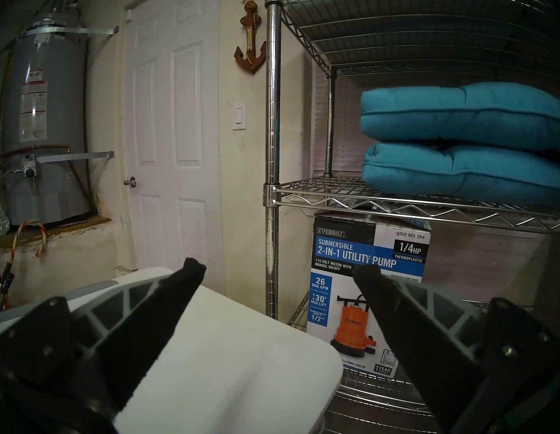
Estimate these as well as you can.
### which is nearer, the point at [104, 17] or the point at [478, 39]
point at [478, 39]

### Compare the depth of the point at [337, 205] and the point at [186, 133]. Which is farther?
point at [186, 133]

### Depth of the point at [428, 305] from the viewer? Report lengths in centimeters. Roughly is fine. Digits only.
7

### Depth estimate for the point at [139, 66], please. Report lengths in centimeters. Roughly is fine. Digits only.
122

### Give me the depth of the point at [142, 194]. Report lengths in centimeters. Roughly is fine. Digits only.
142

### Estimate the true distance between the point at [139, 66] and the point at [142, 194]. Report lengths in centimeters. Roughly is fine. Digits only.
79

